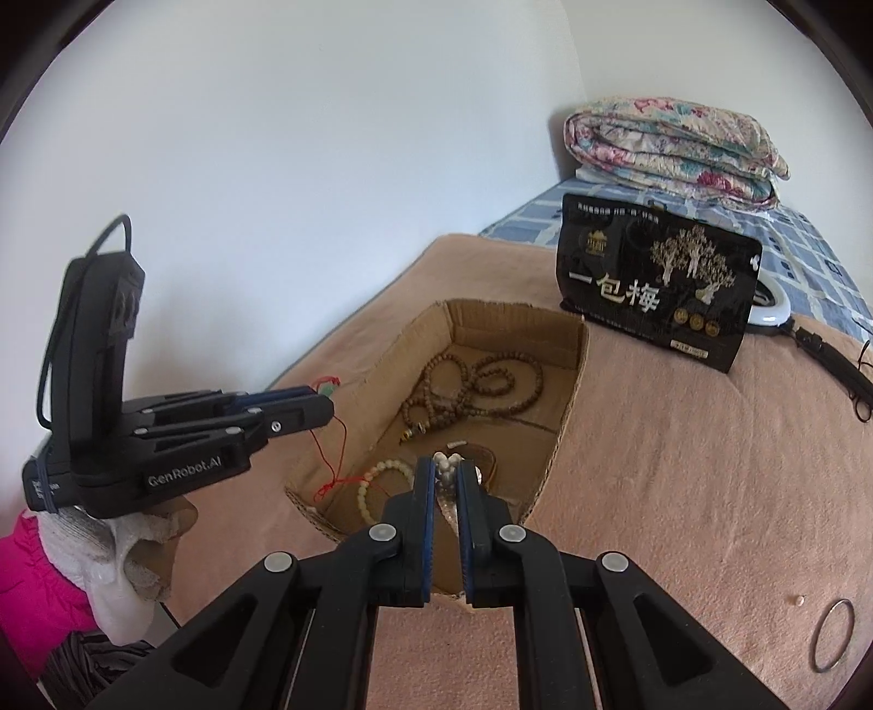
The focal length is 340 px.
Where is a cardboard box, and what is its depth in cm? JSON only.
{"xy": [468, 329], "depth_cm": 37.3}
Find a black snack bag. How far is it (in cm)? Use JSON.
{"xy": [668, 279], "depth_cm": 28.3}
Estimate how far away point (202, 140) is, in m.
0.25
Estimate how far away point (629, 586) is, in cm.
5.2
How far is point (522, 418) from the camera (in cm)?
29.7
